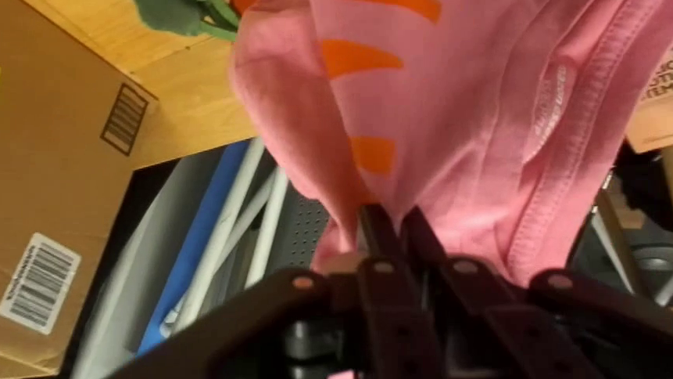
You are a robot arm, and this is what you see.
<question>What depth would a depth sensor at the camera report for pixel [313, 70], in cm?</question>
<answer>About 18.3cm.</answer>
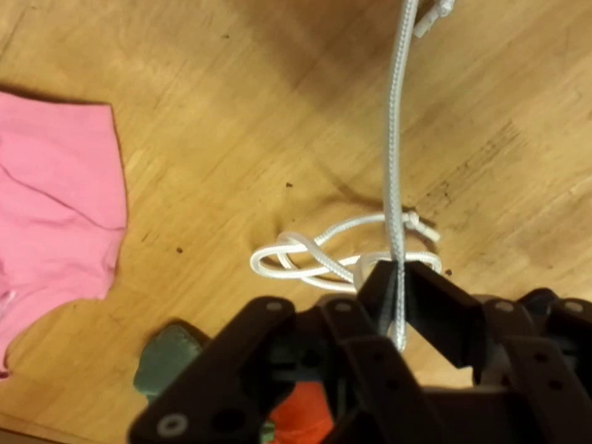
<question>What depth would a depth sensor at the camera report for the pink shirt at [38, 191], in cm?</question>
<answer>About 28.6cm.</answer>
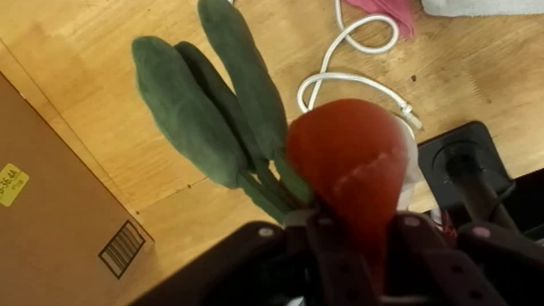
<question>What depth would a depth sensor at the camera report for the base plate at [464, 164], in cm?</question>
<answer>About 43.1cm.</answer>
